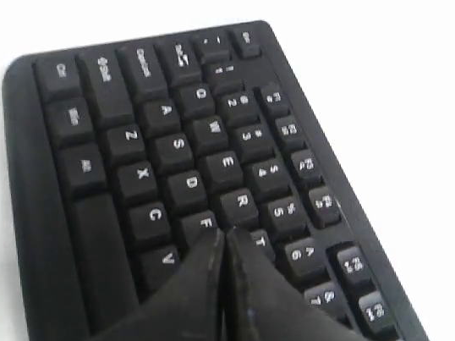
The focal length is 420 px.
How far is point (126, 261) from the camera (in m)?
0.161
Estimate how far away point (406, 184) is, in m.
0.228
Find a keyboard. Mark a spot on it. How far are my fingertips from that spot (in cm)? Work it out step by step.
Where the fingertips would meet: pixel (224, 280), depth ≈ 12.0 cm
Keyboard: pixel (145, 142), depth ≈ 18.7 cm
Ahead = object depth − fingertip depth = 18.7 − 12.0 = 6.7 cm
Right of the fingertips ≈ -3.5 cm
Down from the fingertips ≈ -4.3 cm
Straight-line distance = √(ahead² + right² + down²) = √(6.7² + (-3.5)² + (-4.3)²) = 8.7 cm
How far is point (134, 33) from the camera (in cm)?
23.2
